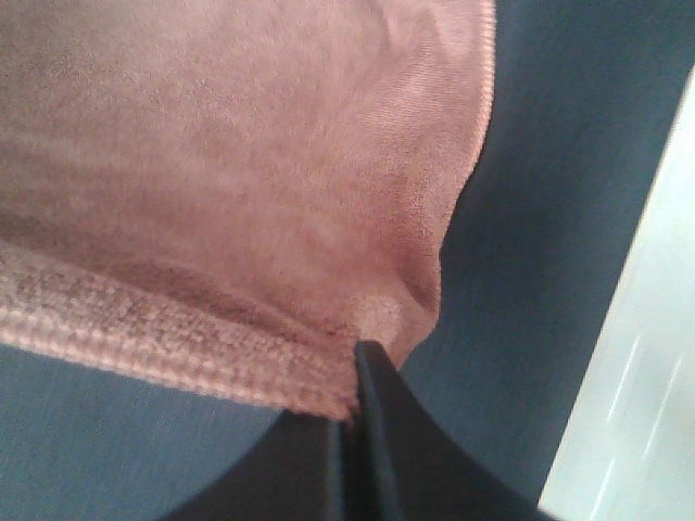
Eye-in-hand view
I need the actual distance from the point at (225, 435) to the point at (452, 372), not the on-screen one. Answer in metres. -> 0.120 metres.
What's the camera's distance to the point at (58, 492) in metres? -> 0.269 metres.
i need the depth for the point at (452, 372)
Answer in metres. -> 0.282 metres.
Can you tell how far the point at (96, 450) is from the camera in metres? -> 0.272 metres.
How far off is the point at (503, 452) from the point at (165, 473) in metres? -> 0.172 metres.
